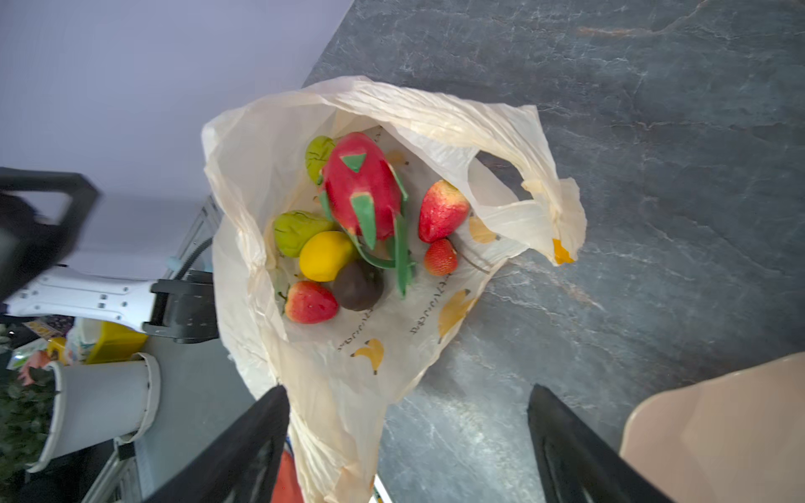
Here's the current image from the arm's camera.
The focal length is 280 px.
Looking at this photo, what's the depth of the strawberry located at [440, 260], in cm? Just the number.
31.5

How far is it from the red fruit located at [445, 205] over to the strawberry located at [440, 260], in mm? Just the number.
58

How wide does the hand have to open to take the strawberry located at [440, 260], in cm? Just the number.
3.9

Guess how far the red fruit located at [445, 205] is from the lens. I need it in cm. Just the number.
31.0

